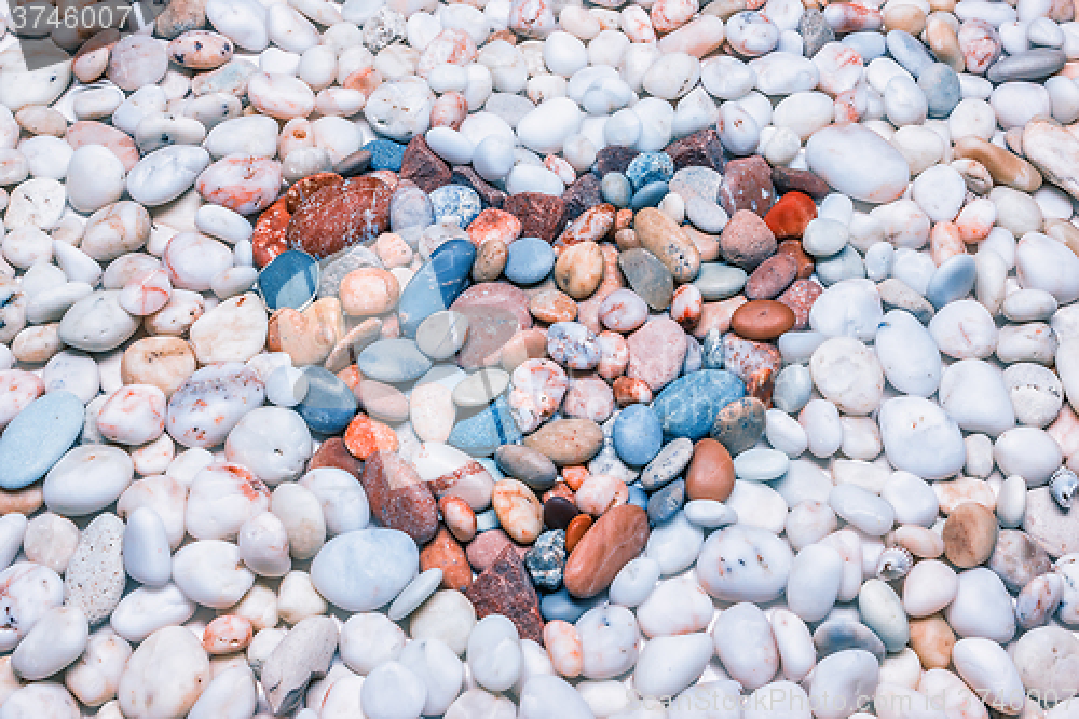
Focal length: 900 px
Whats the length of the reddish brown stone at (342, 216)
about 4.0 centimeters

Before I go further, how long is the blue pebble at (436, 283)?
about 3.8 centimeters

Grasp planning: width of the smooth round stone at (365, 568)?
about 3.1 centimeters

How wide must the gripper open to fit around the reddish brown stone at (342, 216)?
about 2.3 centimeters

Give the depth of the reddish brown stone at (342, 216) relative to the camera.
about 32.0 centimeters

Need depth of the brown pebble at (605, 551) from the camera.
about 25.9 centimeters

